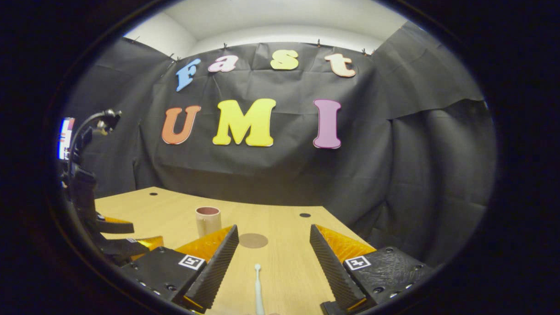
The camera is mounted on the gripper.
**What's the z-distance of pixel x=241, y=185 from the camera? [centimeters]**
78.0 cm.

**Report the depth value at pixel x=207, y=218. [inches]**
13.4 in.

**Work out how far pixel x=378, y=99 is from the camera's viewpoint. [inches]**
29.1 in.

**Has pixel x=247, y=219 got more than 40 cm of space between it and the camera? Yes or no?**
Yes.

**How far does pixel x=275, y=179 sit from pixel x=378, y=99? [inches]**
34.9 in.

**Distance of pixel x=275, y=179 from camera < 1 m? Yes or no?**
Yes.

